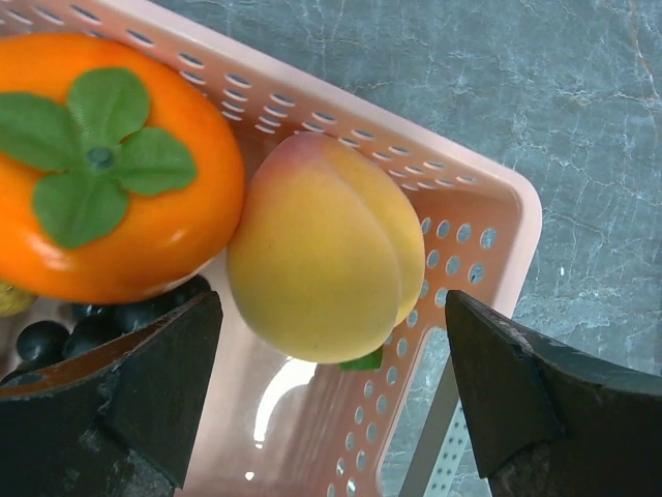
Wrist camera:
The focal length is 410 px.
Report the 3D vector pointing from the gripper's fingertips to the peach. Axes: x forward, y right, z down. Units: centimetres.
(-1.9, -0.1, -1.7)

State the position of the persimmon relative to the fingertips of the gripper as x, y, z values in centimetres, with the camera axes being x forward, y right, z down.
(-4.1, -5.5, -3.2)

